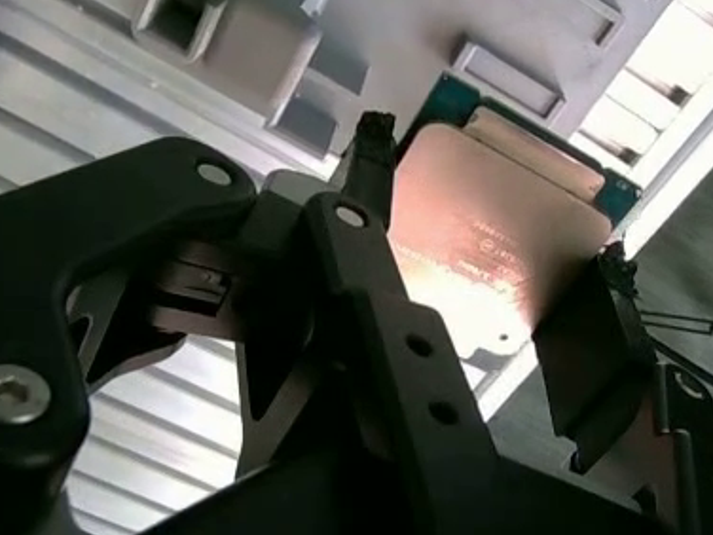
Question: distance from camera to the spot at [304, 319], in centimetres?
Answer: About 10cm.

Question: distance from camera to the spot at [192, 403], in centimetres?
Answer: About 52cm.

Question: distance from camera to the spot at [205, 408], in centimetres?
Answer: About 52cm.

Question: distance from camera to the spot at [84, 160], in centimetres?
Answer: About 43cm.

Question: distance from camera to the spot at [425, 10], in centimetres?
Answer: About 36cm.

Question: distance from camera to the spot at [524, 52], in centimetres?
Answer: About 36cm.

